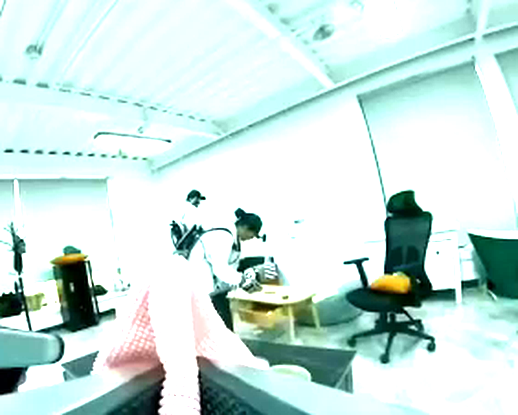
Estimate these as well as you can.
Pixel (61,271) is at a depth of 10.5 ft.
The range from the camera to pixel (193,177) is 15.9 ft.
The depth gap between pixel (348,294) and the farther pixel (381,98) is 4.2 ft.
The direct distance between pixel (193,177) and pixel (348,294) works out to 11.3 ft.
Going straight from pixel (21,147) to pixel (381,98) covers 16.8 ft.
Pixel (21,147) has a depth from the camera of 10.2 ft.
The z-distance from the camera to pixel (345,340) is 7.6 ft.
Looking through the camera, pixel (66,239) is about 12.3 ft away.
